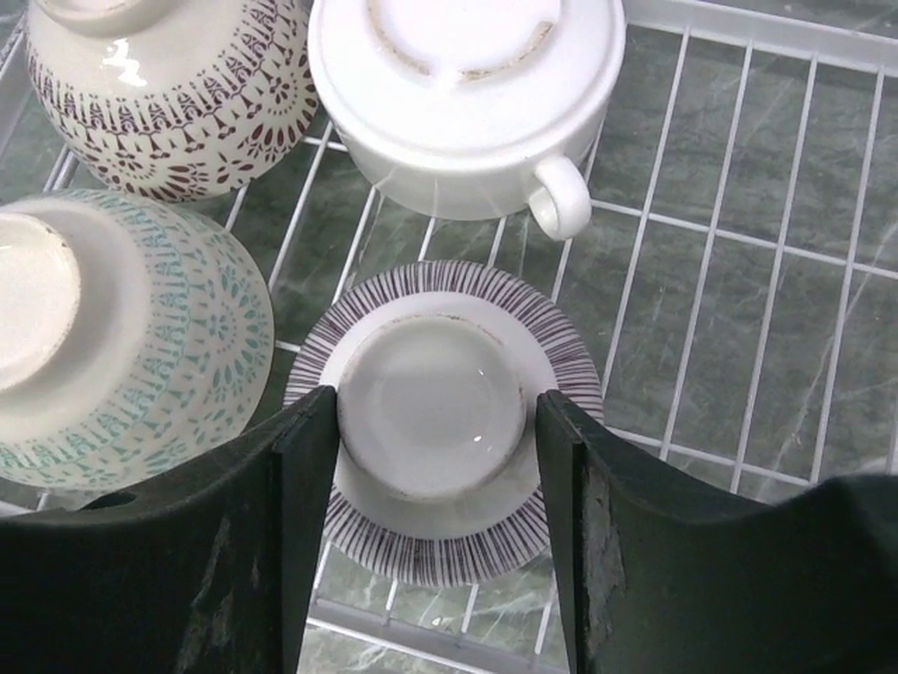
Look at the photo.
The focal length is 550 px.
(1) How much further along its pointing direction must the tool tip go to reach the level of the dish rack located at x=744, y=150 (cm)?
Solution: That'd be 15.6 centimeters.
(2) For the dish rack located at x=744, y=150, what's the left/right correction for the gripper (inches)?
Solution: 5.6 inches right, approximately.
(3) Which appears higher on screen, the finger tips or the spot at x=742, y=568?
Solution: The finger tips are higher in the picture.
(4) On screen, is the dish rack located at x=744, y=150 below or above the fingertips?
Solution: The dish rack located at x=744, y=150 appears above the fingertips in the photo.
